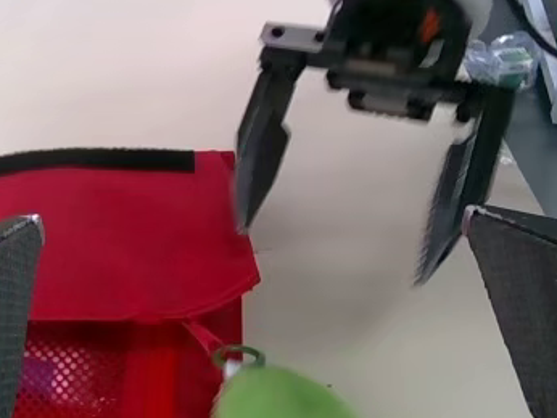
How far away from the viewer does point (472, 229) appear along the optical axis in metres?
0.11

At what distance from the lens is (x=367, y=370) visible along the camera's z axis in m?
0.28

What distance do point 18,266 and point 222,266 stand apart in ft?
0.71

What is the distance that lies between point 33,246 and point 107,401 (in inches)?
7.25

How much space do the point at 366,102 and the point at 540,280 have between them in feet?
0.68

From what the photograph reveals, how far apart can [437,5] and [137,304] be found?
0.584 ft

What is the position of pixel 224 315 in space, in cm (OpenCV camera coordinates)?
(-2.5, 4.9, 29.7)

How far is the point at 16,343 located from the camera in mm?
88

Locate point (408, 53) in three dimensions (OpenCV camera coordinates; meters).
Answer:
(0.051, -0.062, 0.259)

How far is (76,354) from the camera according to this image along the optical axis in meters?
0.28

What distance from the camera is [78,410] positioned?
0.851 ft

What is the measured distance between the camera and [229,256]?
30.8 cm

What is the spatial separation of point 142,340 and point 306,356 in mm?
73

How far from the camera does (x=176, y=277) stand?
0.30 m

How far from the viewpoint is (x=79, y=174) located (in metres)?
0.34

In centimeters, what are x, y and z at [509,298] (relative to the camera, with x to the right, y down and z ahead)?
(3.3, 1.3, 9.6)

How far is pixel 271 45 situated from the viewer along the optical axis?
27.6 centimetres
